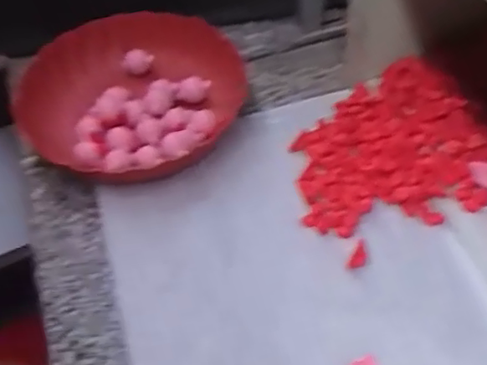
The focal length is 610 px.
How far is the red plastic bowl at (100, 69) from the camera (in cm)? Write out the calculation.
Edges: (12, 98), (247, 98)
Actual span ~ 27.0 cm
Apparent span = 247 - 12 = 235 px
Distance from the camera = focal length * actual span / apparent span = 610 * 27.0 / 235 = 70.1 cm
